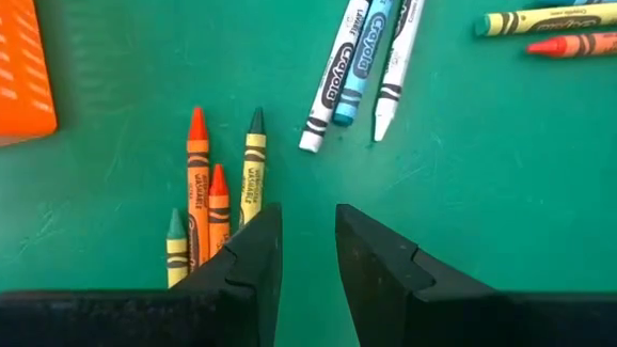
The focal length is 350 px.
Q1. Project the centers of the white crayon at (329,92) and the yellow-green crayon at (568,17) onto the image's horizontal axis. Which end of the resulting interval, right or left, comes from the white crayon at (329,92)?
A1. left

Q2. In pixel coordinates, is x of the white crayon at (329,92) minus x of the orange crayon at (198,138) negative or positive?
A2. positive

Q3. To widen the gap between the yellow-green crayon at (568,17) and the orange crayon at (198,138) by moving only the yellow-green crayon at (568,17), should it be shoved right or left in the image?
A3. right

